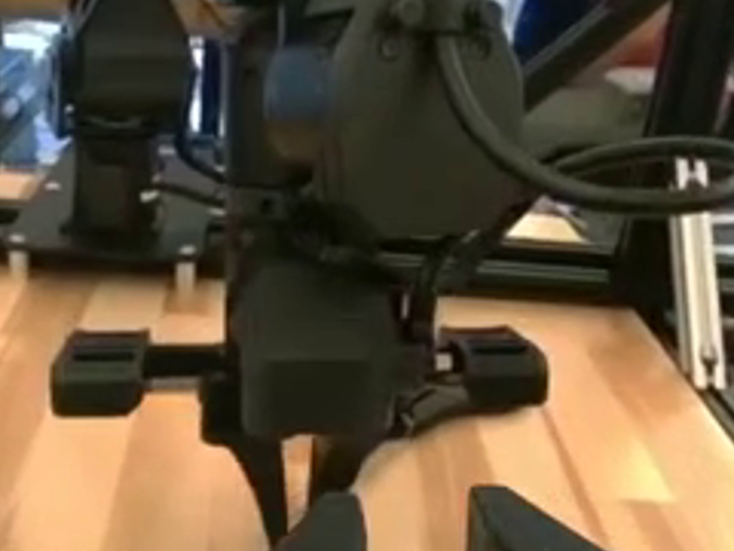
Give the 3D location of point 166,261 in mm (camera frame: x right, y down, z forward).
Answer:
(-131, -8, 644)

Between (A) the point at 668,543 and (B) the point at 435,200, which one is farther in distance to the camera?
(A) the point at 668,543

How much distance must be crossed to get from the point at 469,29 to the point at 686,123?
41.5 cm

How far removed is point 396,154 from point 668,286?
44.3 centimetres

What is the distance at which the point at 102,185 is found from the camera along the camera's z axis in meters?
0.638

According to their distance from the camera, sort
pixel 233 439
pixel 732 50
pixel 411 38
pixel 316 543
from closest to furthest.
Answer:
pixel 316 543, pixel 411 38, pixel 233 439, pixel 732 50

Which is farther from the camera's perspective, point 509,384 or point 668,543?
point 668,543

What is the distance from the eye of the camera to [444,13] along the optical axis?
0.271m

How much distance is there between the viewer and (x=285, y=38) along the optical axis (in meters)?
0.301

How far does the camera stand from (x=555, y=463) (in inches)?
19.71

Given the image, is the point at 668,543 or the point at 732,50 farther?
the point at 732,50

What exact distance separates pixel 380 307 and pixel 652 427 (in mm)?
281

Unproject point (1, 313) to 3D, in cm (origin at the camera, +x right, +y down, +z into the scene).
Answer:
(-21.8, 2.3, 58.0)

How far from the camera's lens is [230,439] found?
0.375 meters

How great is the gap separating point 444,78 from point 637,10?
0.406 metres

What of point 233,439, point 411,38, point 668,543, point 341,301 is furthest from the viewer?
point 668,543

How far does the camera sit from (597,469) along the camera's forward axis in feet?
1.638

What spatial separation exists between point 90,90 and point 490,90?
372 mm

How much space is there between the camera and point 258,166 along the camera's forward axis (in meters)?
0.332

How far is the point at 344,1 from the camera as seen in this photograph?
11.22 inches

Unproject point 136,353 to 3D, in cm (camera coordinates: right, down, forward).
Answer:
(-8.8, 3.0, 37.4)

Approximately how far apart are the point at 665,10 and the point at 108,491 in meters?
0.464

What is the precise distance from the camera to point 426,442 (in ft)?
1.655
